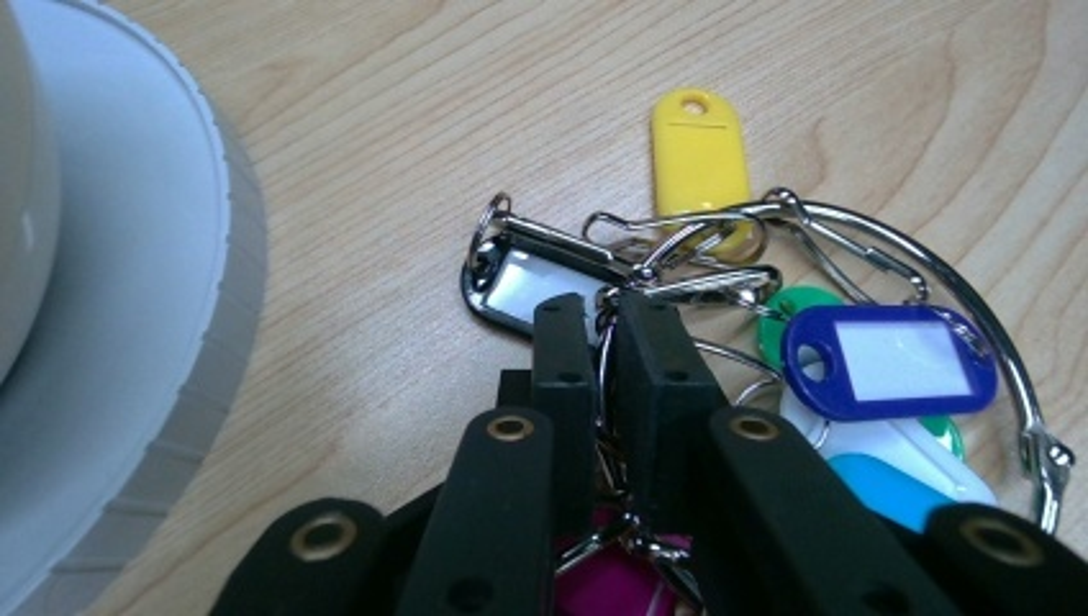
Operator: Find a yellow tag and give the pixel.
Robot: x=699, y=147
Operator: Is there a black-framed tag in view?
Robot: yes
Operator: 4.8cm wide hole, the dark blue tag pass or not
Robot: yes
Operator: light blue tag visible?
Robot: yes
